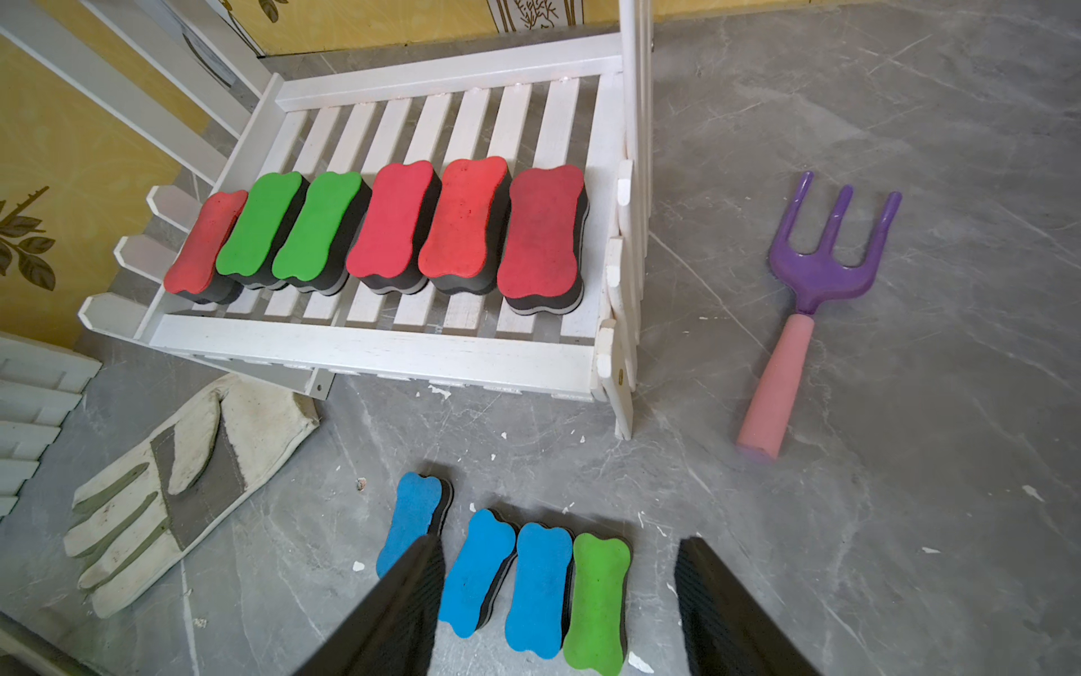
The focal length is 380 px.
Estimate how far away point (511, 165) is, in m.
0.231
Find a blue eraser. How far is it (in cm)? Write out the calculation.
Position in the image: (546, 547)
Edges: (514, 587), (565, 594)
Apparent span = √((565 − 514)² + (594 − 587)²) = 51 px
Actual span ≈ 3.4 cm
Distance = focal length × actual span ÷ apparent span = 380 × 3.4 ÷ 51 = 25.3 cm
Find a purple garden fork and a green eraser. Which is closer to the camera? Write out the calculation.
Purple garden fork: pixel (820, 280), depth ≈ 28.8 cm
Green eraser: pixel (591, 644), depth ≈ 23.3 cm
Depths: 23.3 < 28.8
Closer: green eraser
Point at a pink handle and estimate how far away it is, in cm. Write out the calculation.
Position in the image: (760, 440)
Edges: (754, 458), (801, 313)
Apparent span = √((801 − 754)² + (458 − 313)²) = 152 px
Actual span ≈ 10.4 cm
Distance = focal length × actual span ÷ apparent span = 380 × 10.4 ÷ 152 = 26.0 cm
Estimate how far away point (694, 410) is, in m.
0.286
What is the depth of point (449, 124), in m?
0.262
